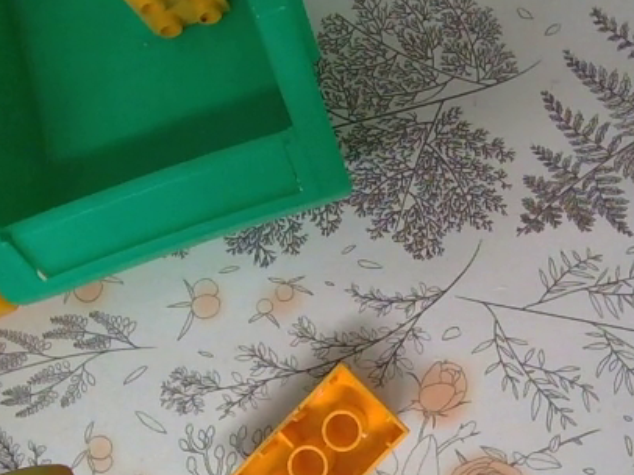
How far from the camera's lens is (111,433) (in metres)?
0.234

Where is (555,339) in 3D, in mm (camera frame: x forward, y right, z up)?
(209, 85, -36)

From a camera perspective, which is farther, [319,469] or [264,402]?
[264,402]

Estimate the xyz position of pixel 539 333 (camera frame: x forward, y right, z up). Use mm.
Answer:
(210, 79, -34)

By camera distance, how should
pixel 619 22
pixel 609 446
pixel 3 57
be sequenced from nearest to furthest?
pixel 609 446
pixel 619 22
pixel 3 57

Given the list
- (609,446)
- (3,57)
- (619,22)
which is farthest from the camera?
(3,57)

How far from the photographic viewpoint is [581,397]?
204 mm

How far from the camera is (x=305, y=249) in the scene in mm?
231

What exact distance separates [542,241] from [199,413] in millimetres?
141

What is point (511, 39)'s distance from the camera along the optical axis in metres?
0.228

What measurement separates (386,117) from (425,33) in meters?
0.037

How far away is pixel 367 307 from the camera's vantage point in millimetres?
223

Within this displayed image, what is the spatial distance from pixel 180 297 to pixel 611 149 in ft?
0.558

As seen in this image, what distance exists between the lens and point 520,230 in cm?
21.7

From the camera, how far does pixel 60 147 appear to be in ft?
0.814

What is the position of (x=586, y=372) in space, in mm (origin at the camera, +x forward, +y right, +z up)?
(205, 95, -48)

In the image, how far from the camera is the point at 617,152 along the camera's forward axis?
0.704ft

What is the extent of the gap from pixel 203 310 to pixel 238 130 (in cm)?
6.9

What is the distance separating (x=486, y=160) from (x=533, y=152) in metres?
0.017

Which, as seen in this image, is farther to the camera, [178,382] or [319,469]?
[178,382]

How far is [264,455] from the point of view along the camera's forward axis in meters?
0.204

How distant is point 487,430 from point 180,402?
4.46 inches
